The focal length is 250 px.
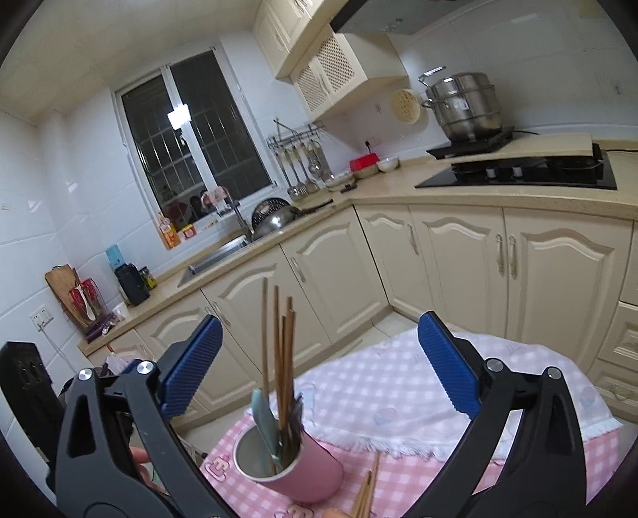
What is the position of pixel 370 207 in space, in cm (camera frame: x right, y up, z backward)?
(23.2, 18.2, -113.8)

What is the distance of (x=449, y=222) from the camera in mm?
754

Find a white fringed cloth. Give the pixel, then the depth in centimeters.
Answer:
(399, 391), 28.7 centimeters

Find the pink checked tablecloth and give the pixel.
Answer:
(419, 474)

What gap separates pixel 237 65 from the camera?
4.584 feet

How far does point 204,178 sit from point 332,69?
1101mm

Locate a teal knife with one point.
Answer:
(263, 418)

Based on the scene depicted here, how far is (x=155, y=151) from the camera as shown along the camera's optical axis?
4.456 ft

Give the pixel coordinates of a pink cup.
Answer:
(315, 474)

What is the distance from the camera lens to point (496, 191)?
0.545 meters

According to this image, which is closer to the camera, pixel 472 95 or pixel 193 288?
pixel 472 95

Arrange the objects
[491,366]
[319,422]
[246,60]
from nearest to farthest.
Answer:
[491,366] → [319,422] → [246,60]

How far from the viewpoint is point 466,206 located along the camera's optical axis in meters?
0.652

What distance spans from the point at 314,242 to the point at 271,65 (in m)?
1.389

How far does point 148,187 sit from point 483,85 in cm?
193.6

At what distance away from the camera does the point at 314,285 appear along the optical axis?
1.240 metres

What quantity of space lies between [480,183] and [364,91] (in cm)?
93.5

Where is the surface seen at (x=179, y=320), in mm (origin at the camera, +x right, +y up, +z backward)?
(-669, -354, -985)

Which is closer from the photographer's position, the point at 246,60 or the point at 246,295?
the point at 246,295

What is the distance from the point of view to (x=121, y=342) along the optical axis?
2.803ft

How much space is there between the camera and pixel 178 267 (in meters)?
1.453
